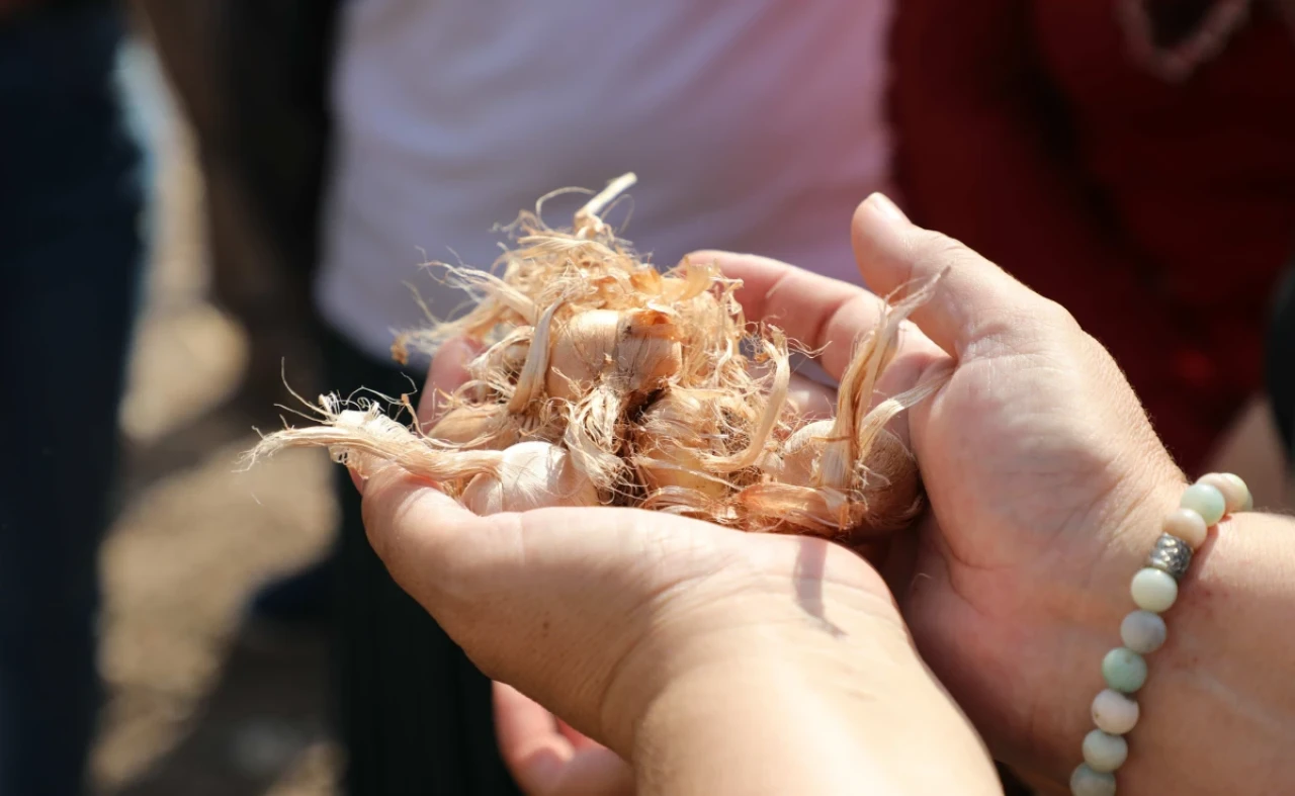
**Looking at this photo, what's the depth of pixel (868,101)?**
~522 mm

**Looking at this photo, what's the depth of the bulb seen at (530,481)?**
~371 mm

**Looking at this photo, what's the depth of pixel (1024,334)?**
~354 mm

